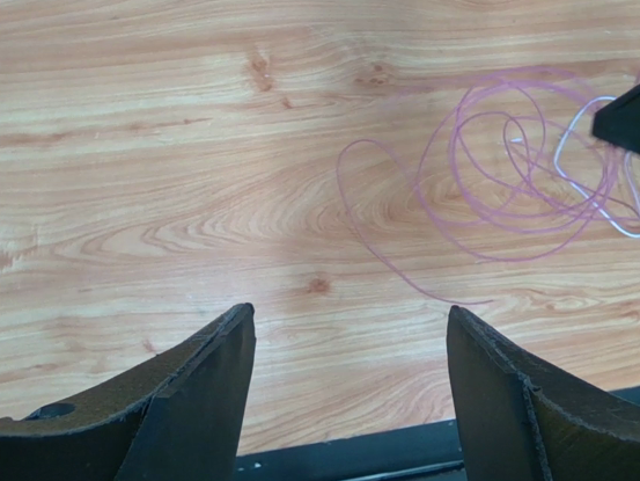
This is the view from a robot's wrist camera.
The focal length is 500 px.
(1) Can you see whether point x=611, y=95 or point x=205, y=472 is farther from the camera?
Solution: point x=611, y=95
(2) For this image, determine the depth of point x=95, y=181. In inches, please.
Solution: roughly 14.9 in
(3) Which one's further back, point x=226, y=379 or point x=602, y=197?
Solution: point x=602, y=197
